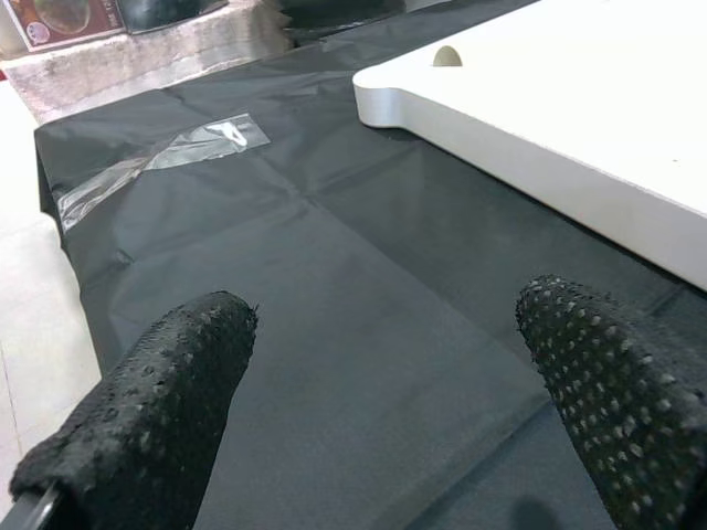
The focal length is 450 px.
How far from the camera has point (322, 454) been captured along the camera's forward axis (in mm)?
153

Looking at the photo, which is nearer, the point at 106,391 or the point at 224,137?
the point at 106,391

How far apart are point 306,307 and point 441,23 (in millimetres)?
523

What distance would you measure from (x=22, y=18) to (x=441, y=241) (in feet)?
3.17

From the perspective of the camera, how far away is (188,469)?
0.07 m

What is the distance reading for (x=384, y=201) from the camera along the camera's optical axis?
0.27 metres

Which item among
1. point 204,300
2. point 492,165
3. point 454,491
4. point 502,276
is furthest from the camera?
point 492,165

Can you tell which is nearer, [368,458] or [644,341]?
[644,341]

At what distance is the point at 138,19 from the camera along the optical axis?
889mm

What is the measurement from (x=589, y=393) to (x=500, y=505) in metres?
0.08

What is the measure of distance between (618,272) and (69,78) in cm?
100.1

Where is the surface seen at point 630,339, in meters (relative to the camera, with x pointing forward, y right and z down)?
(0.068, 0.042, 0.012)

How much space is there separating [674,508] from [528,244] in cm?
17.3

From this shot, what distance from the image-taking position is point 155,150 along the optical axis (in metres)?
0.38

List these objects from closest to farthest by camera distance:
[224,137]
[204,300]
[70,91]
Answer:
1. [204,300]
2. [224,137]
3. [70,91]

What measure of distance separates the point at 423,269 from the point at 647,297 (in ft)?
0.32

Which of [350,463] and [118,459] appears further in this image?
[350,463]

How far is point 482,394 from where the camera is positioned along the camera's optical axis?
162 mm

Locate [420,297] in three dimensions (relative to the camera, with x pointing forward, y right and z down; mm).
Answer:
(204, 29, 16)

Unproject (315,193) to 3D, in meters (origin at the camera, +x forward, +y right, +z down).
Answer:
(0.285, -0.025, -0.043)

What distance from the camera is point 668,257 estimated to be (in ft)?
0.64

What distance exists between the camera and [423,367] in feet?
0.57

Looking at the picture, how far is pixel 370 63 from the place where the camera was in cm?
48.2
